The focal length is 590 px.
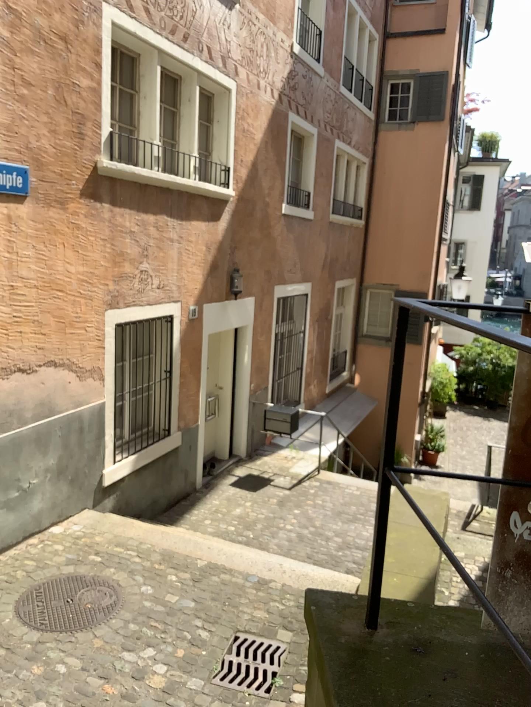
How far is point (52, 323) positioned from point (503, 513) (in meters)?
4.15

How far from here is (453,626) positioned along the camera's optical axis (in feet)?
5.40

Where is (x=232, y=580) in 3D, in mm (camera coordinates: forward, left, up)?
(4555, 264, -1763)

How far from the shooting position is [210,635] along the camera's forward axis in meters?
3.87

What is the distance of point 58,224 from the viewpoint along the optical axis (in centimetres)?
482

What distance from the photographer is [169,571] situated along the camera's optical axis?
183 inches

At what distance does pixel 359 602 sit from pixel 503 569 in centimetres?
41

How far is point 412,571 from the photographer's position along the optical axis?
4051 mm

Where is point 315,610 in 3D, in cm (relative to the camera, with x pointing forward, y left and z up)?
(167, -14, -73)

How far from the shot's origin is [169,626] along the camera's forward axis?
3.95 meters

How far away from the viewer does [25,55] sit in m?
4.25

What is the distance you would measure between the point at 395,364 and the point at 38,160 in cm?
396

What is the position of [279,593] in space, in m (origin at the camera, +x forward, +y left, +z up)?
(4.40, -0.09, -1.81)

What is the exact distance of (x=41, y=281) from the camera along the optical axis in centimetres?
474

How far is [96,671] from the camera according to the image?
343 centimetres
